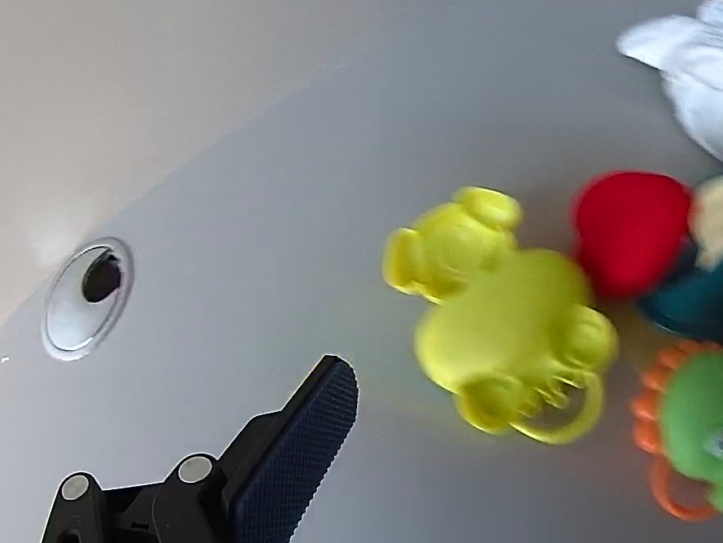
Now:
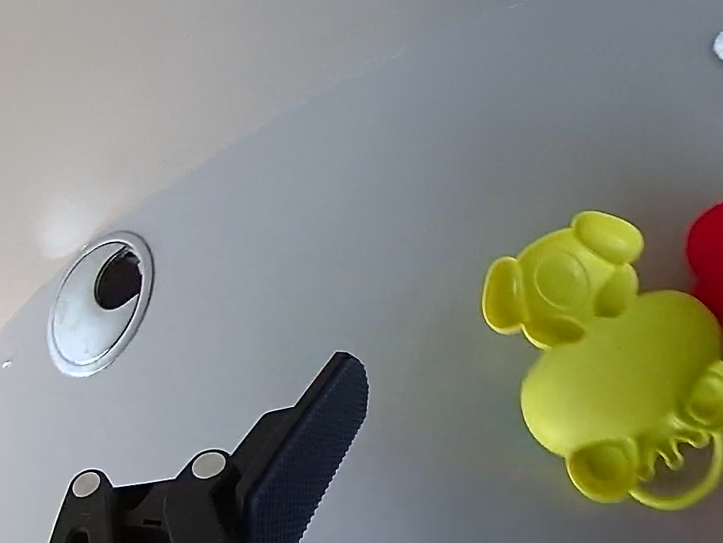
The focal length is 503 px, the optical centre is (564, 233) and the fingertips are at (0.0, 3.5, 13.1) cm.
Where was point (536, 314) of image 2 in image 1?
[429, 274]
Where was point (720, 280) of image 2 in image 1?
[596, 241]
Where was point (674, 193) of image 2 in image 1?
[570, 173]
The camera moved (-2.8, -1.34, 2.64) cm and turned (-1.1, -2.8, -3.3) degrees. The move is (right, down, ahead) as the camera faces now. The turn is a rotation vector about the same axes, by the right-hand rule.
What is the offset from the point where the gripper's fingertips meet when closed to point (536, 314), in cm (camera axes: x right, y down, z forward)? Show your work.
Same point in image 1: (429, 274)
Lens distortion: small
Corrected for the turn = (429, 274) rotated by (1.1, 2.8, 3.3) degrees = (453, 257)
Disparity in x = 453 − 536 = -83 px
Pixels from centre = 453 − 564 = -111 px
Depth = (focal length × move right − pixels from centre × move ahead) ÷ disparity = (503 × (-2.8) − (-111) × 2.64) ÷ (-83) = (-1408.4 − (-293.04)) ÷ (-83) = -1115.36 ÷ (-83) = 13.4 cm
Right of the camera = (x − centre x) × depth ÷ focal length = (536 − 564) × 13.4 ÷ 503 = -0.7 cm
Down from the camera = (y − centre y) × depth ÷ focal length = (314 − 233) × 13.4 ÷ 503 = 2.2 cm
Offset = (right, down, depth) − fingertips = (-0.7, 2.2, 13.4) − (0.0, 3.5, 13.1) = (-0.7, -1.3, 0.3) cm
Between the fingers? maybe
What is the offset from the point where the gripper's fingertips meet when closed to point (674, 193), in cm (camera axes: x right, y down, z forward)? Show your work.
Same point in image 1: (570, 173)
Lens distortion: small
Corrected for the turn = (570, 173) rotated by (1.1, 2.8, 3.3) degrees = (598, 164)
Disparity in x = 598 − 674 = -76 px
Pixels from centre = 598 − 564 = 34 px
Depth = (focal length × move right − pixels from centre × move ahead) ÷ disparity = (503 × (-2.8) − 34 × 2.64) ÷ (-76) = (-1408.4 − 89.76) ÷ (-76) = -1498.16 ÷ (-76) = 19.7 cm
Right of the camera = (x − centre x) × depth ÷ focal length = (674 − 564) × 19.7 ÷ 503 = 4.3 cm
Down from the camera = (y − centre y) × depth ÷ focal length = (193 − 233) × 19.7 ÷ 503 = -1.6 cm
Offset = (right, down, depth) − fingertips = (4.3, -1.6, 19.7) − (0.0, 3.5, 13.1) = (4.3, -5.1, 6.6) cm
Between the fingers? no
